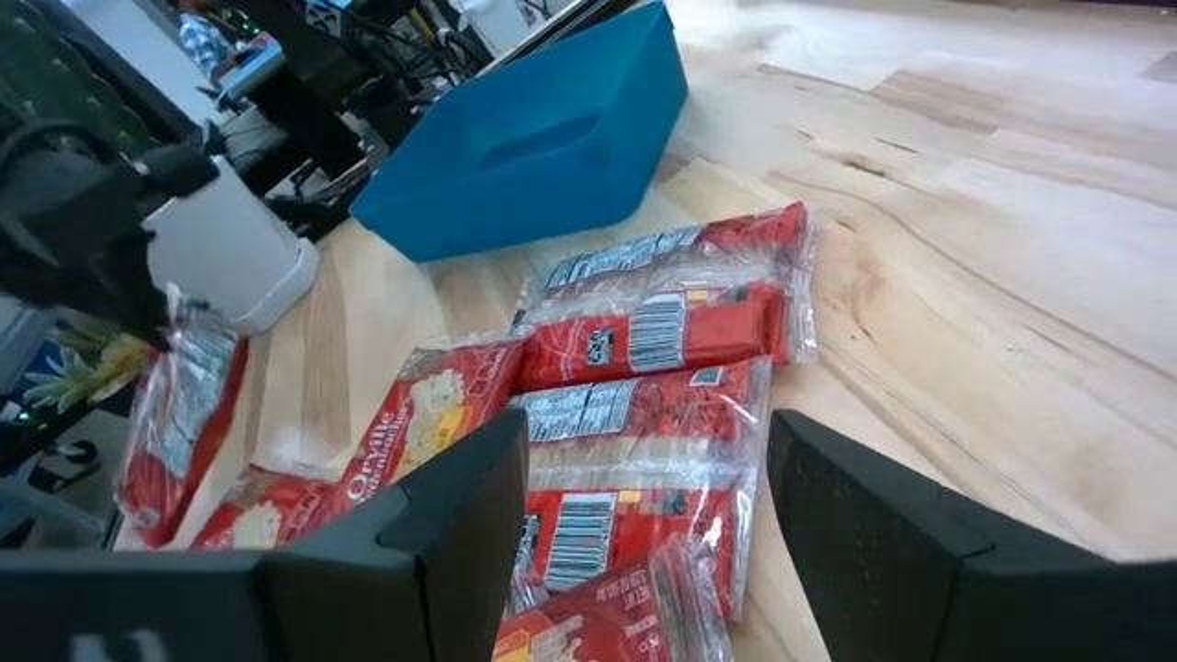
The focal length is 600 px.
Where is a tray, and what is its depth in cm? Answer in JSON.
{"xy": [534, 138], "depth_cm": 56.7}
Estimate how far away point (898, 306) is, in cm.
24.7
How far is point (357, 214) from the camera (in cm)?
47.0
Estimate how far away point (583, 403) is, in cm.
27.2
